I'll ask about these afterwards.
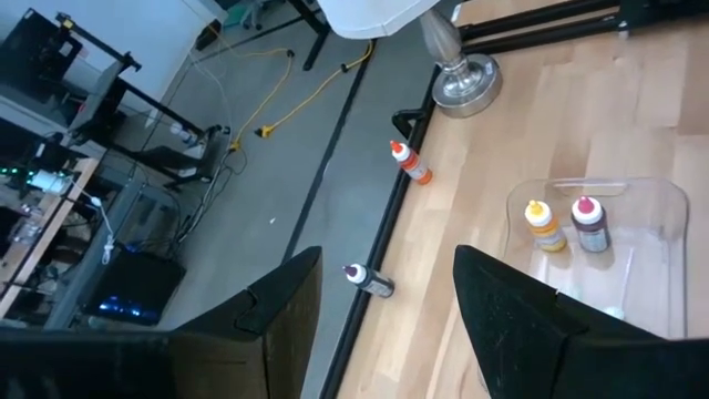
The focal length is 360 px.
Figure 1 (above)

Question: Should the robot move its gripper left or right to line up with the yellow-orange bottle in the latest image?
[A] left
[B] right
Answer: [B]

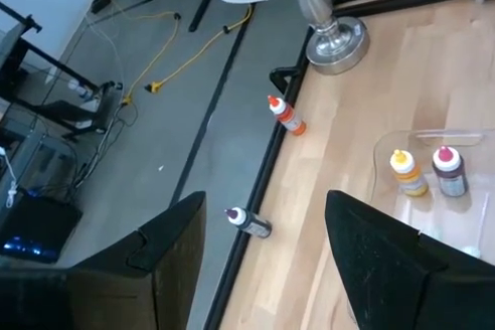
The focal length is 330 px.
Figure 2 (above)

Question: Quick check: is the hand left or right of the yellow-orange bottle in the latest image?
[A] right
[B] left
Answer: [B]

